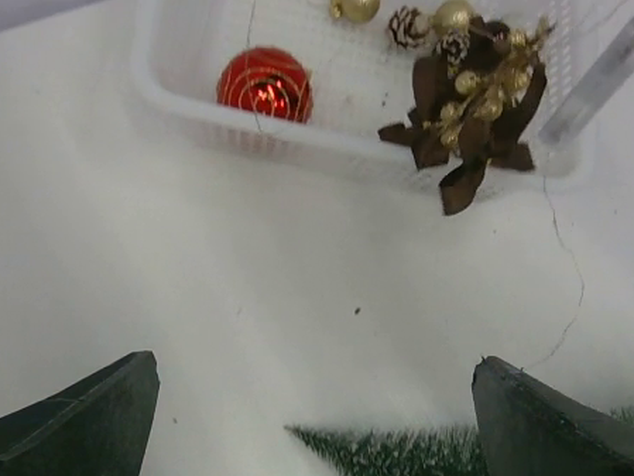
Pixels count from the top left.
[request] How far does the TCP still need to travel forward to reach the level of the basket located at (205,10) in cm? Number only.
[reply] 42.6
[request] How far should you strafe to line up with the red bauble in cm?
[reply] left: 3.7
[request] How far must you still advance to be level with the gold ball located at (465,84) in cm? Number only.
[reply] 23.1
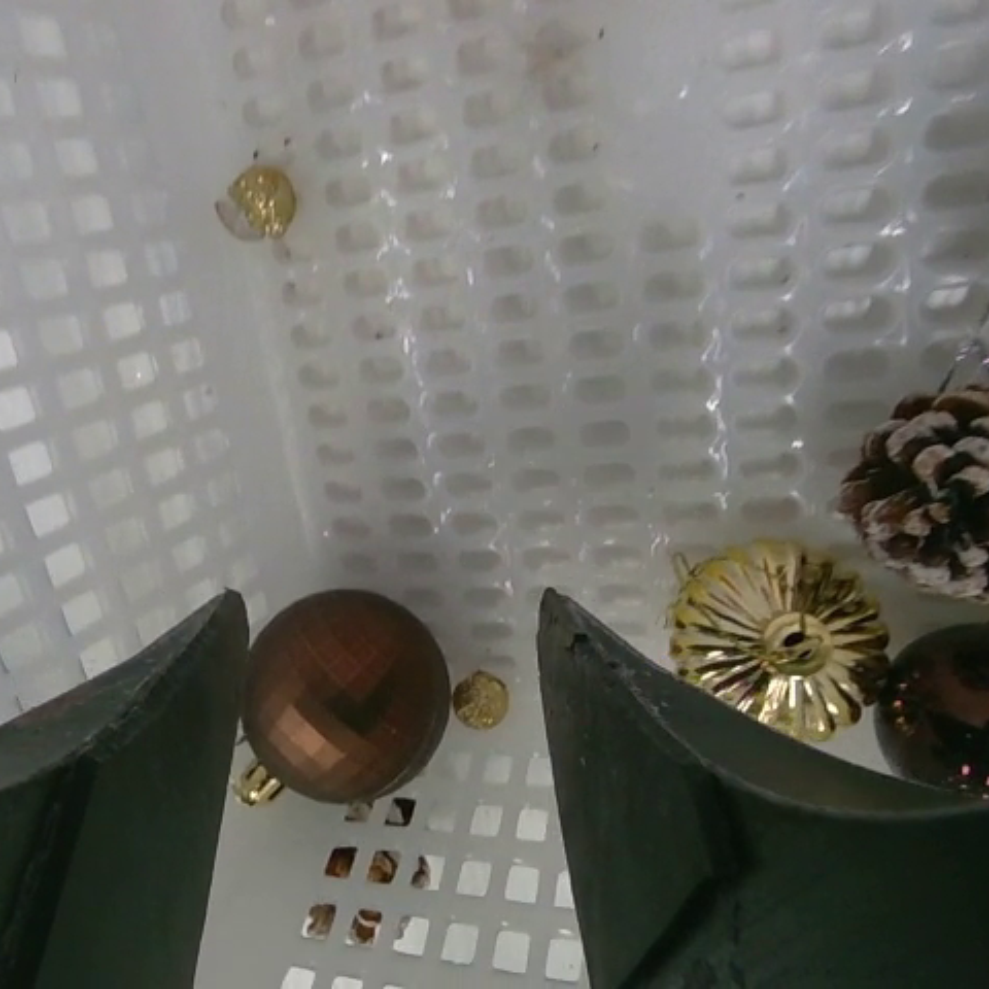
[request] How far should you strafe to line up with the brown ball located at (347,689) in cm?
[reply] left: 1.0
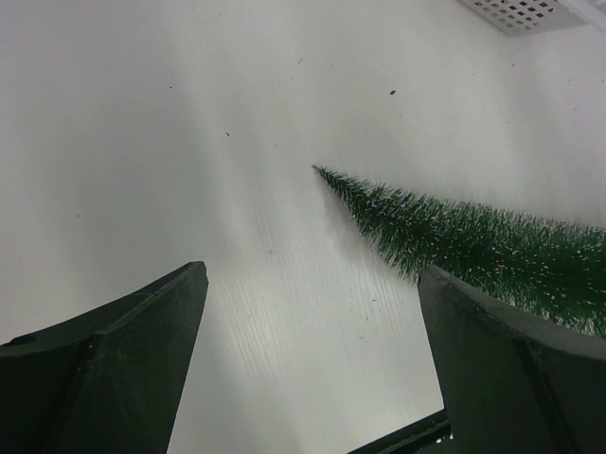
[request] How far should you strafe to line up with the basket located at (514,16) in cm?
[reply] right: 20.0
